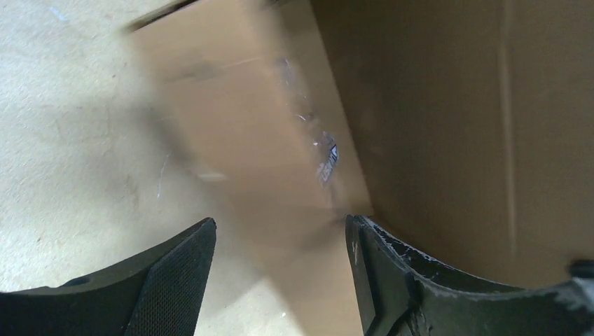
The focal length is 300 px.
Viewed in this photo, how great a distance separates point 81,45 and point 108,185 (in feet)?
0.295

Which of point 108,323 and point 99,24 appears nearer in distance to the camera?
point 108,323

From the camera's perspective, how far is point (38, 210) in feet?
0.569

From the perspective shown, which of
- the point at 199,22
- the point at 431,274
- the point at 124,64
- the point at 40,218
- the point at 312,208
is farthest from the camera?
the point at 124,64

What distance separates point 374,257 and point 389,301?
0.017 m

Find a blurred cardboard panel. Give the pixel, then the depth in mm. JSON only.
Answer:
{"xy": [245, 126], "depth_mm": 126}

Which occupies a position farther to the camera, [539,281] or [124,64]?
[124,64]

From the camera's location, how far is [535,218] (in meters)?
0.145

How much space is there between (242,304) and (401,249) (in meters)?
0.229

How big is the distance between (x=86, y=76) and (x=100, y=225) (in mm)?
96

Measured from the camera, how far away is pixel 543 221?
0.142 metres

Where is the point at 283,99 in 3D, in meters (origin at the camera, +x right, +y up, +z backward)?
(-0.007, 0.028, -0.119)

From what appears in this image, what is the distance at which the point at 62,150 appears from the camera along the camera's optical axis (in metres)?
0.181

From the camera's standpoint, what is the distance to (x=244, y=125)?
12.6 cm

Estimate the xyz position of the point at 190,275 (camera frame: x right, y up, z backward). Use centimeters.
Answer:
(-3.9, -3.7, -10.4)

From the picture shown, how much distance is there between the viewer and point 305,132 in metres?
0.125

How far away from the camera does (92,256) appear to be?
19.3 centimetres

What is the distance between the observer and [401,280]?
0.079 m
